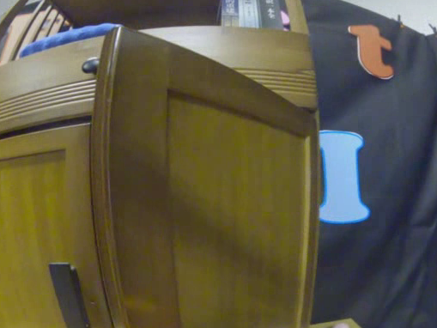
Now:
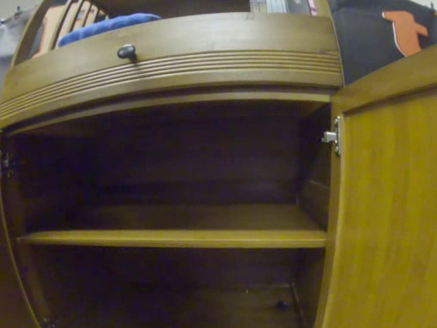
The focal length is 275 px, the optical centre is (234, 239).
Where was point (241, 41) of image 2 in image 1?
[209, 57]
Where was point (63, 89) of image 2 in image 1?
[22, 106]
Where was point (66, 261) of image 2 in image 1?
hidden
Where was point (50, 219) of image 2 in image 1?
hidden
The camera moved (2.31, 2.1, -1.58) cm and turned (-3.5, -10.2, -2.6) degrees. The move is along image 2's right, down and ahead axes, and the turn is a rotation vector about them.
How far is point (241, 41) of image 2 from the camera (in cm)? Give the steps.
Match in image 1: (209, 57)
Lens distortion: too large to triangulate
Depth by eye ≈ 27.1 cm
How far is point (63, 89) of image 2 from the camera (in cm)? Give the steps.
Match in image 1: (22, 106)
Lens distortion: too large to triangulate
Depth by eye ≈ 29.2 cm
